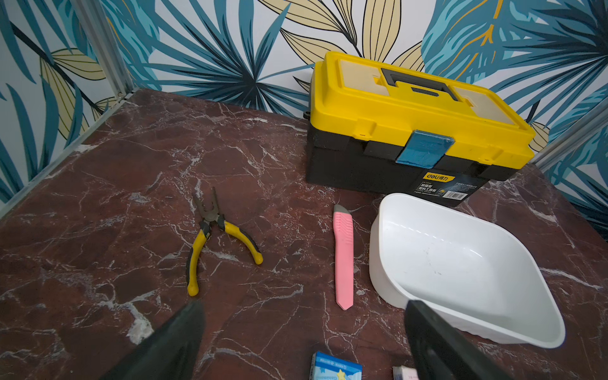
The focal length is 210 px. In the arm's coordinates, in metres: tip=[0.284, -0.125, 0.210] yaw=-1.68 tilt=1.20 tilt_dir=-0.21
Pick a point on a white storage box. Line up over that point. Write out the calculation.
White storage box: at (382, 263)
Where the gripper would land: (262, 358)
Error right in the picture ≈ 0.135 m
Error up in the picture ≈ 0.088 m
Picture right, in the arm's axes = (cos(yaw), sin(yaw)) = (cos(-1.68), sin(-1.68)) = (-0.109, -0.994)
Picture up, in the arm's axes = (-sin(yaw), cos(yaw)) = (0.994, -0.109)
Move = error right × picture right + error up × picture up = 0.135 × (-0.109, -0.994) + 0.088 × (0.994, -0.109) = (0.073, -0.144) m
Goal = tip + move = (0.284, -0.125) + (0.073, -0.144) = (0.357, -0.269) m
Distance to move = √(0.073² + (-0.144)²) = 0.161 m
Lined up already (within 0.02 m)? 0.161 ≥ 0.02, so no
